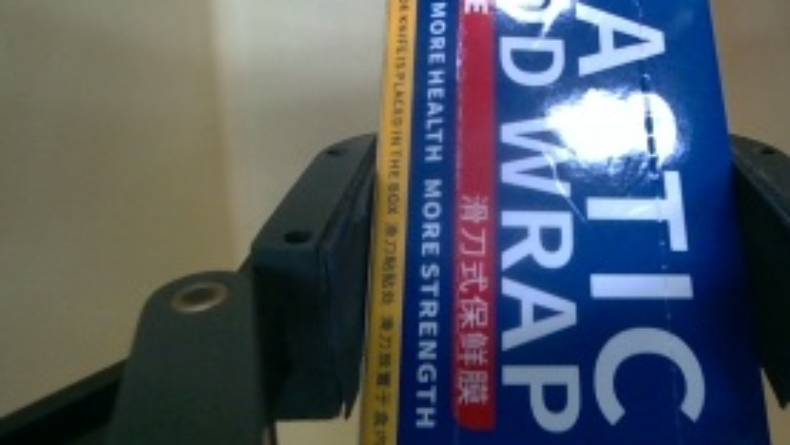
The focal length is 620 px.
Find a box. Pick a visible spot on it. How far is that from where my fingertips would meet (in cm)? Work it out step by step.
Where the fingertips would meet: at (537, 181), depth ~ 11.4 cm
Box: at (563, 366), depth ~ 7.4 cm
Ahead = object depth - fingertip depth = 7.4 - 11.4 = -4.0 cm
Right of the fingertips ~ 0.0 cm
Down from the fingertips ~ 2.0 cm
Straight-line distance = sqrt(ahead**2 + right**2 + down**2) = sqrt((-4.0)**2 + 0.0**2 + 2.0**2) = 4.5 cm
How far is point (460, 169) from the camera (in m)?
0.083
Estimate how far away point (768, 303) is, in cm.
7.8
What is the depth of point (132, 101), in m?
0.152
